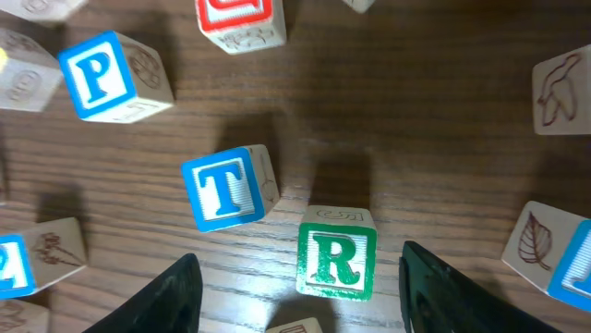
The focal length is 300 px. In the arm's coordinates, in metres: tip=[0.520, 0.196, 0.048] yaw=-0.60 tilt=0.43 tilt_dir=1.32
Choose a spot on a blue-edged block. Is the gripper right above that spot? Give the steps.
Blue-edged block: pixel (17, 280)
Where the gripper would land: (301, 252)
Offset right in the picture: about -0.136 m
Offset up in the picture: about -0.023 m
Picture right, in the arm's axes = (cos(yaw), sin(yaw)) = (cos(-0.60), sin(-0.60)) = (0.825, -0.565)
Picture up, in the arm's axes = (-sin(yaw), cos(yaw)) = (0.565, 0.825)
Move = offset right * picture right + offset up * picture up = -0.136 * (0.825, -0.565) + (-0.023) * (0.565, 0.825) = (-0.125, 0.058) m
Target = tip + move = (0.520, 0.196) + (-0.125, 0.058) = (0.395, 0.254) m
Distance to move = sqrt((-0.125)^2 + 0.058^2) = 0.138 m
Lined up (within 0.02 m)? 0.138 >= 0.02, so no
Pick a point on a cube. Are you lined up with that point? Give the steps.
Cube: pixel (117, 84)
Where the gripper would land: (301, 252)
Offset right in the picture: about -0.077 m
Offset up in the picture: about 0.067 m
Picture right, in the arm's axes = (cos(yaw), sin(yaw)) = (cos(-0.60), sin(-0.60)) = (0.825, -0.565)
Picture up, in the arm's axes = (-sin(yaw), cos(yaw)) = (0.565, 0.825)
Move = offset right * picture right + offset up * picture up = -0.077 * (0.825, -0.565) + 0.067 * (0.565, 0.825) = (-0.026, 0.099) m
Target = tip + move = (0.520, 0.196) + (-0.026, 0.099) = (0.494, 0.295) m
Distance to move = sqrt((-0.026)^2 + 0.099^2) = 0.102 m
Lined up (within 0.02 m)? 0.102 >= 0.02, so no
